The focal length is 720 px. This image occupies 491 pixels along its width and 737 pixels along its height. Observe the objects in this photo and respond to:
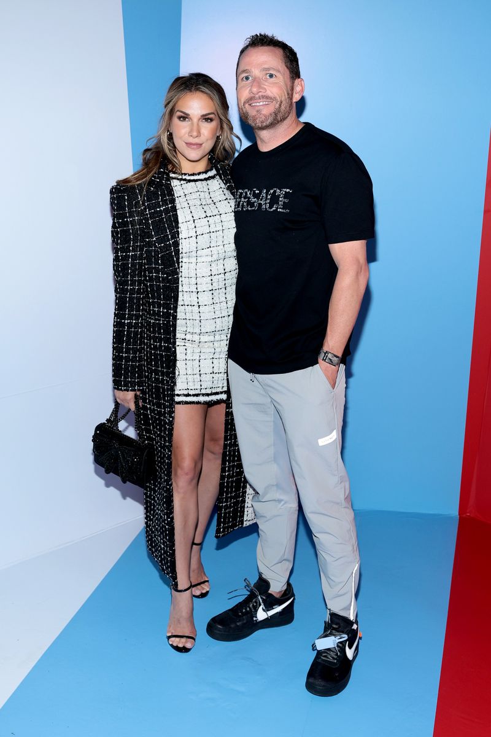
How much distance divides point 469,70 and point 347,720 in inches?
91.3

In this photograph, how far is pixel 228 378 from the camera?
2430 millimetres

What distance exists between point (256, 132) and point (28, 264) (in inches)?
41.6

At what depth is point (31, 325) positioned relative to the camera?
277 cm

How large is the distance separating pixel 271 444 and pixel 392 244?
43.2 inches

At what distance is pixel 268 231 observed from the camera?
7.00 feet

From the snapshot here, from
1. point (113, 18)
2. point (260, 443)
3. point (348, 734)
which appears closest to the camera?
point (348, 734)

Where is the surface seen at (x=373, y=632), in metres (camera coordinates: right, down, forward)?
(0.44, 0.90, 2.46)

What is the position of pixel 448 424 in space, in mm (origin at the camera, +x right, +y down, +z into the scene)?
(887, 245, 3121)

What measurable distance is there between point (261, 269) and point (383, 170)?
1024 mm

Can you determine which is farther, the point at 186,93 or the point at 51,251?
the point at 51,251

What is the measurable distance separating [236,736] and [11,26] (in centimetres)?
244

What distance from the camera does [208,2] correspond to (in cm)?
287

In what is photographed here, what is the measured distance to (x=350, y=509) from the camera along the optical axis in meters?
2.30

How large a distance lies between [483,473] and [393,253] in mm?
1037

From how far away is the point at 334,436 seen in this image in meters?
2.20

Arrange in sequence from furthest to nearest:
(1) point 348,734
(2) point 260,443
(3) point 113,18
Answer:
(3) point 113,18, (2) point 260,443, (1) point 348,734

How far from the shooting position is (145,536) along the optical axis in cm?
303

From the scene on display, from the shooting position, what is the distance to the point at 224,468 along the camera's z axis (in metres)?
2.55

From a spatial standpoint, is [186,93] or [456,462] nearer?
[186,93]

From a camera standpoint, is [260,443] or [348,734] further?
[260,443]

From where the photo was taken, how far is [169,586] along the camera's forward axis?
2740mm

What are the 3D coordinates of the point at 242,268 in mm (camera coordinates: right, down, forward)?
(-11, -310, 2229)
